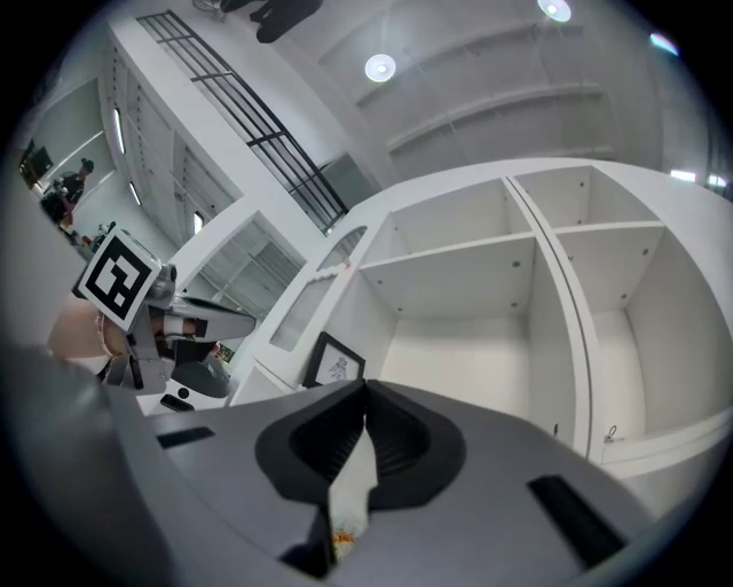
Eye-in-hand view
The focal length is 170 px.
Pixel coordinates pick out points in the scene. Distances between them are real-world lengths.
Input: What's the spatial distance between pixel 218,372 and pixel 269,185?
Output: 73.4 inches
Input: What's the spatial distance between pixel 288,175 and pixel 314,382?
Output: 111.6 inches
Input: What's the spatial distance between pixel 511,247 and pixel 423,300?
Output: 9.9 inches
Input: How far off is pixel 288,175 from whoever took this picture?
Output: 83.1 inches
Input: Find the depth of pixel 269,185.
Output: 62.2 inches
